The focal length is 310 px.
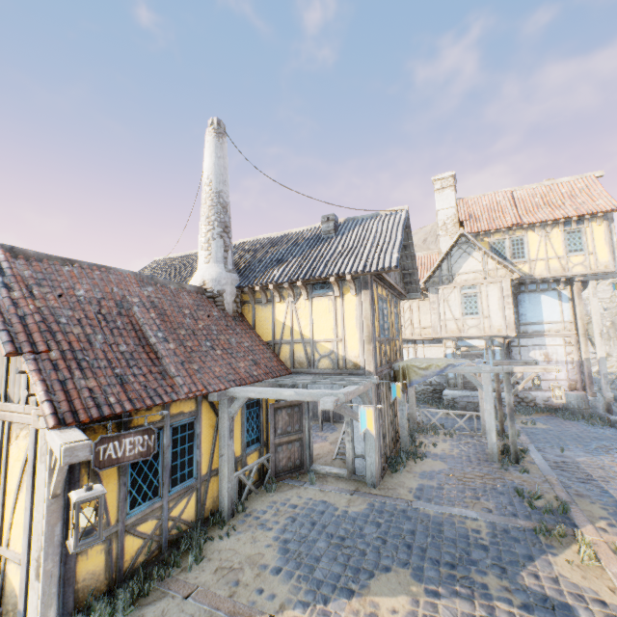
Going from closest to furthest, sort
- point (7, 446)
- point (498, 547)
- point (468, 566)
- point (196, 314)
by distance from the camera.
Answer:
point (7, 446)
point (468, 566)
point (498, 547)
point (196, 314)

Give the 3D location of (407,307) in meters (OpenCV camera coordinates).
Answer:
(6.47, -0.09, 20.19)

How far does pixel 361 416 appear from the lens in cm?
564

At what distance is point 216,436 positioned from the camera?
721 centimetres

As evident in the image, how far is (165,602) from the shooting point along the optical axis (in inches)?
188

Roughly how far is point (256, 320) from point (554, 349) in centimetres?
1598

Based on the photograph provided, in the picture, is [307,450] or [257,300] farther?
[257,300]

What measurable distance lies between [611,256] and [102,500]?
2142 cm

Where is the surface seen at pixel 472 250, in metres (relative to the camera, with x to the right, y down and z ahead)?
(9.42, -3.34, 17.69)

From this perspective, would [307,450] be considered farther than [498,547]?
Yes

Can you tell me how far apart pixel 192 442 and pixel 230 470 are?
1263 mm

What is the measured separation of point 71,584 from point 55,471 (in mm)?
1864

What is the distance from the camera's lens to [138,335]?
6.52 m

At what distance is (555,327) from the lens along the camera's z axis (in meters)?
16.4

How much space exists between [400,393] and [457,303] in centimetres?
1118

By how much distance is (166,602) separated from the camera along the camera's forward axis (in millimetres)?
4785

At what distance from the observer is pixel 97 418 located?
4.52 meters

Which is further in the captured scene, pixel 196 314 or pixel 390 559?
pixel 196 314

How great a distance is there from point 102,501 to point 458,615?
5053 millimetres

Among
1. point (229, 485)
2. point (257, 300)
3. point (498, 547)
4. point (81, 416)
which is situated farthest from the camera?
point (257, 300)

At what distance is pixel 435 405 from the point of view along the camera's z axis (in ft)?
60.2

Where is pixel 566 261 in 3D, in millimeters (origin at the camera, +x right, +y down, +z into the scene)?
(13342, -2419, 15961)

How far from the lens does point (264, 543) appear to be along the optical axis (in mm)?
6125
